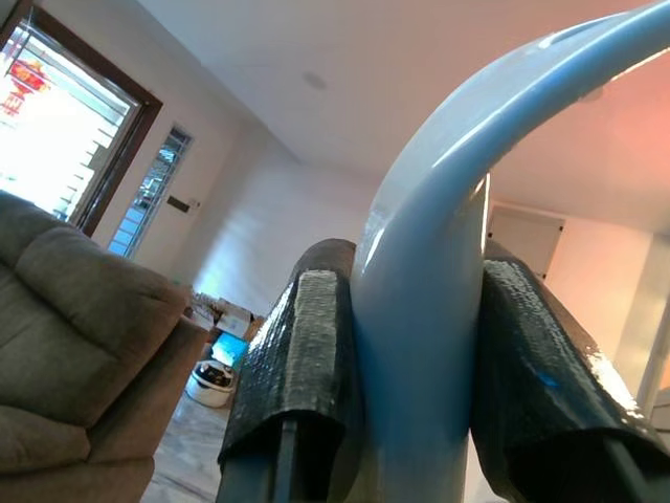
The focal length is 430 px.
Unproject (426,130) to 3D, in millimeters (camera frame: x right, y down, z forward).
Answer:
(15, -19, 72)

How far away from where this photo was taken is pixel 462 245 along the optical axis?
0.061m

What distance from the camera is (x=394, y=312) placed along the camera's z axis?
6.3 cm

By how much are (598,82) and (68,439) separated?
100.8cm

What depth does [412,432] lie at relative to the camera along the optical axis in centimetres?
6.7

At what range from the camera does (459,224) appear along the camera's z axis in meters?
0.060

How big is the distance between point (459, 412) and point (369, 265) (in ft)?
0.093

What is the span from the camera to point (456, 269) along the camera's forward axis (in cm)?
6.2

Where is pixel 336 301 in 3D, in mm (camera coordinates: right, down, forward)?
(0, 9, 68)

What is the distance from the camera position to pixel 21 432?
0.771 meters

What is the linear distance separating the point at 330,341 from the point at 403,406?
0.017 m

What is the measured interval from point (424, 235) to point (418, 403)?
27mm

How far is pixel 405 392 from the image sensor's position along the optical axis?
0.066 metres

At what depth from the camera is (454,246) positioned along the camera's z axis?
61 millimetres

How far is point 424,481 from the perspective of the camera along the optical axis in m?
0.070

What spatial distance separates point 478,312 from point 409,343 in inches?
0.49

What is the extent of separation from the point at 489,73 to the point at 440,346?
0.045 metres

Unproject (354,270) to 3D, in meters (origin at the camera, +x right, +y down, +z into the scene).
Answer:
(0.003, 0.004, 0.069)
